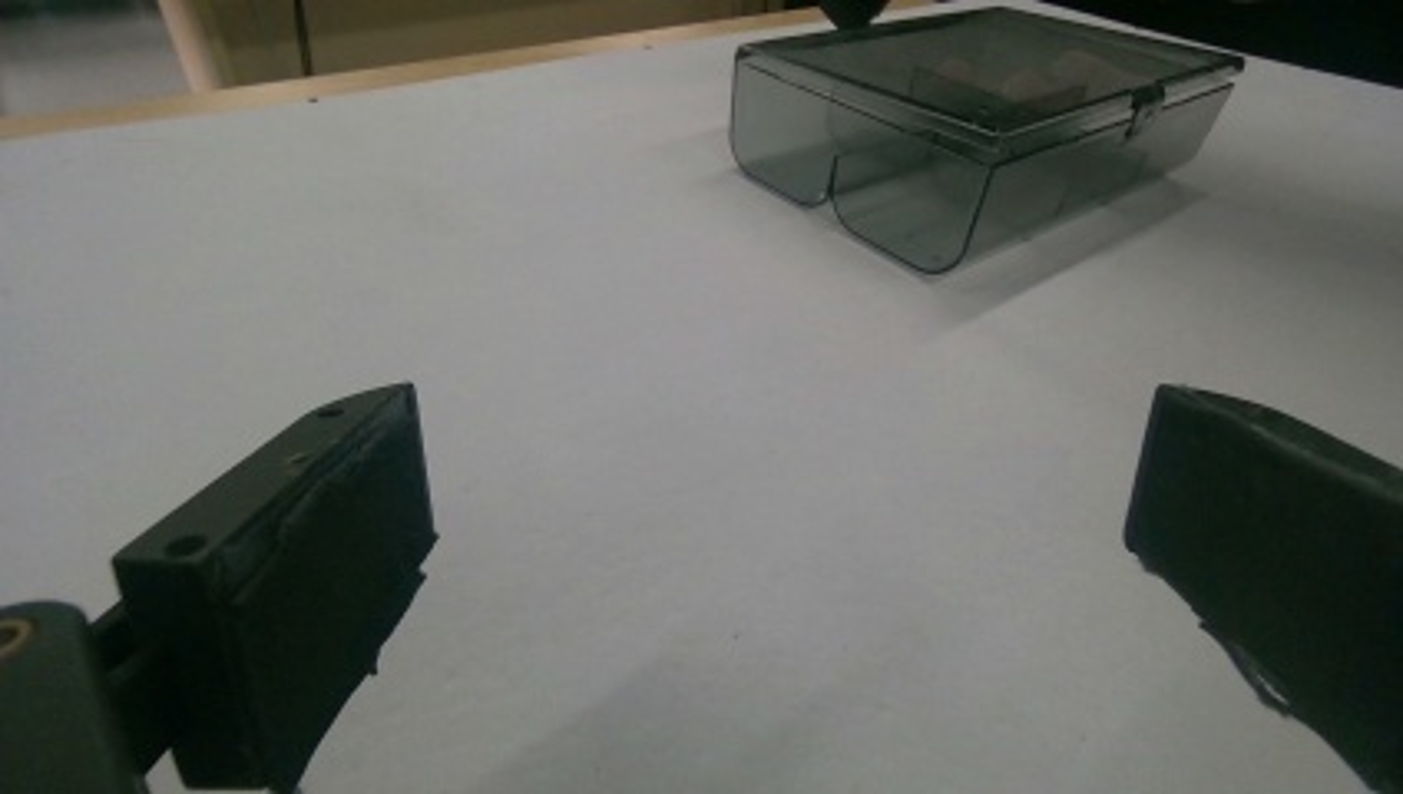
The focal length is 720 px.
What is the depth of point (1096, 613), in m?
0.150
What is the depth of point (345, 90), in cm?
38.2
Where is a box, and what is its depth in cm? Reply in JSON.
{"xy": [977, 133], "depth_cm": 21.9}
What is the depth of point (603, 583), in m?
0.149
